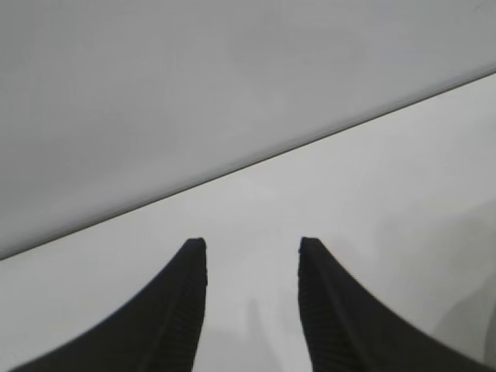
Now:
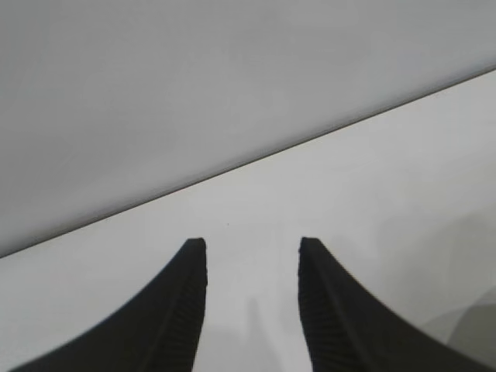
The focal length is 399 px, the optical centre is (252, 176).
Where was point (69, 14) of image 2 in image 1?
[71, 17]
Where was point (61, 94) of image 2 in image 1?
[64, 96]
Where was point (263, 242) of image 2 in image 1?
[264, 243]
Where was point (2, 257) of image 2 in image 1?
[5, 258]
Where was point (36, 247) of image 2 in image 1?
[38, 248]
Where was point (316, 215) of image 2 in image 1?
[316, 217]
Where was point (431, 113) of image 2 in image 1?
[430, 115]
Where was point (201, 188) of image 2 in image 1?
[201, 190]
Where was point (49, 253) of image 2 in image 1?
[52, 253]
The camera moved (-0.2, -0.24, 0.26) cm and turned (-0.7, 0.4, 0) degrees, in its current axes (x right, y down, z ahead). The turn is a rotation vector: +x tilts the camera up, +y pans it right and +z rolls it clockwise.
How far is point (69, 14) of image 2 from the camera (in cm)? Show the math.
Same point in image 1: (71, 17)
Lens distortion: small
Corrected for the turn = (71, 17) rotated by (0.7, -0.4, 0) degrees = (67, 11)
Disparity in y = 11 - 14 = -3 px, too small to triangulate
Depth by eye ≈ 18.6 cm
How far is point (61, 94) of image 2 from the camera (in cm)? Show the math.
Same point in image 1: (64, 96)
Lens distortion: small
Corrected for the turn = (64, 96) rotated by (0.7, -0.4, 0) degrees = (60, 91)
Disparity in y = 91 - 94 = -3 px, too small to triangulate
Depth by eye ≈ 22.0 cm
